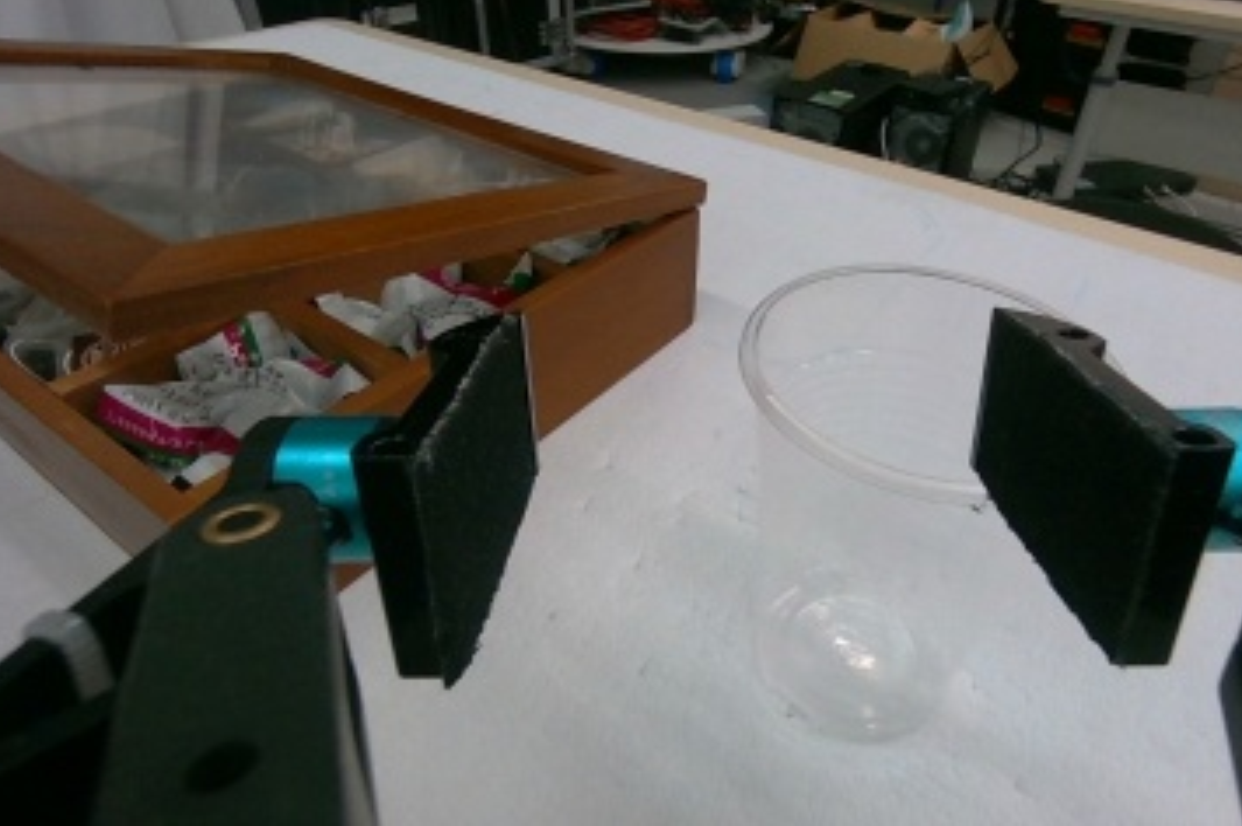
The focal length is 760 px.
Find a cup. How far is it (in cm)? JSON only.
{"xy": [862, 341], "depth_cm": 17.4}
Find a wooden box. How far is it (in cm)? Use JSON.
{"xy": [162, 267], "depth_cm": 15.5}
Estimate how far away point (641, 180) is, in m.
0.272
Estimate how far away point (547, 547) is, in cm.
22.0
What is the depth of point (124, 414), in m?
0.185
